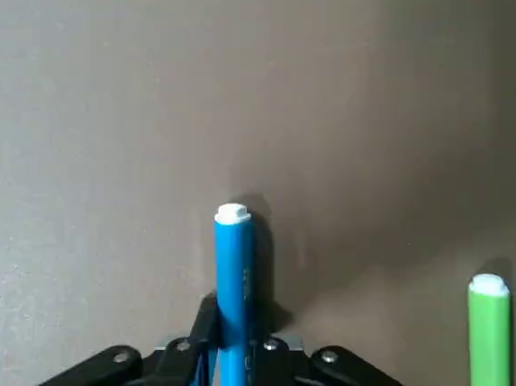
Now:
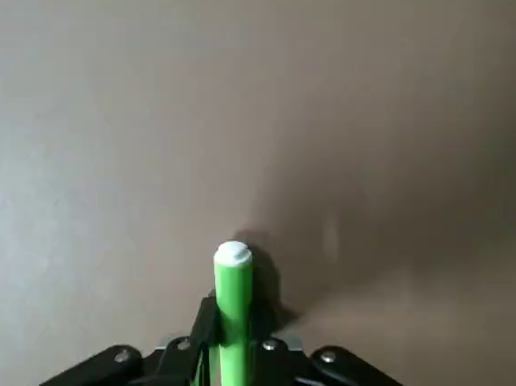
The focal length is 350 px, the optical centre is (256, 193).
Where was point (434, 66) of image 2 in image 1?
out of view
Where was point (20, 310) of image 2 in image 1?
hidden
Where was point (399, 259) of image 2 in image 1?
out of view
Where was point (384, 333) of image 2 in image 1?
out of view
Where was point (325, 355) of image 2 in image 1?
on the gripper
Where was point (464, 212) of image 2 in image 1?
out of view
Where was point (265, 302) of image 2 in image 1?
on the gripper
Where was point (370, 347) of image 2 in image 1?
out of view
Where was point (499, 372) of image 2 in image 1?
out of view
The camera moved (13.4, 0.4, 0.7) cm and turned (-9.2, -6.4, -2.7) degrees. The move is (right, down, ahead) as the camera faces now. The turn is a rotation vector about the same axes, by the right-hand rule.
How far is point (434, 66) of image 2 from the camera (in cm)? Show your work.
Match in image 1: out of view, so can't triangulate
Depth: about 12.1 cm
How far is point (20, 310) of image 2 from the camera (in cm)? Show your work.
Match in image 1: hidden, so can't triangulate
Depth: about 16.3 cm
